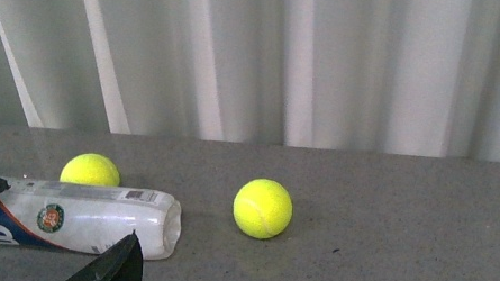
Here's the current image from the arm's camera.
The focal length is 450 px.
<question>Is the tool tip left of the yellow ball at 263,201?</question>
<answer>no</answer>
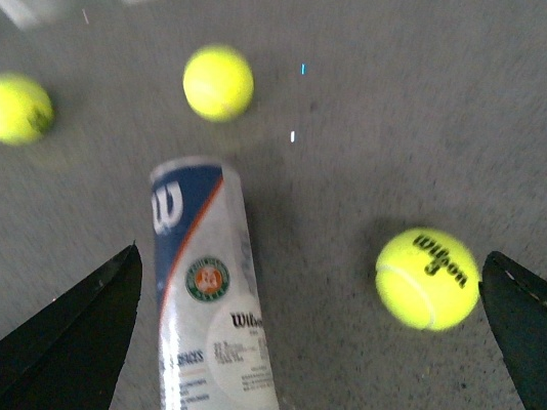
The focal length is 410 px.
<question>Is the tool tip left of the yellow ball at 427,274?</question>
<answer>yes</answer>
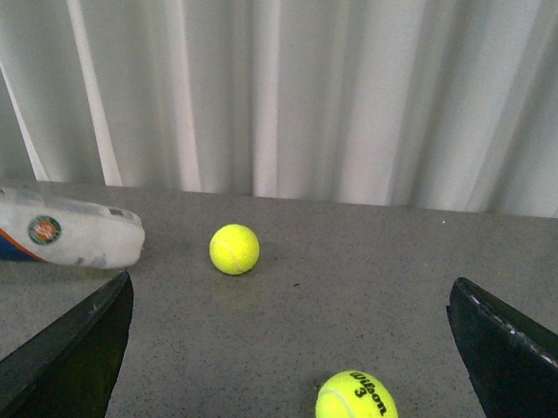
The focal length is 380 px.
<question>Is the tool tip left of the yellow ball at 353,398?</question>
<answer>yes</answer>
